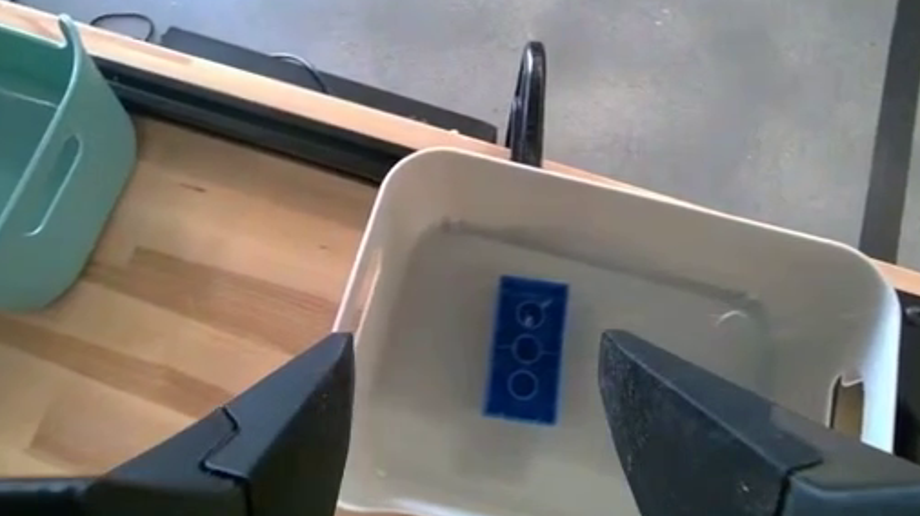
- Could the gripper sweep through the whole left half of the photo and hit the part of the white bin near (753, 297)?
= no
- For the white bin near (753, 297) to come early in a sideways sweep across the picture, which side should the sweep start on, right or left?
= right
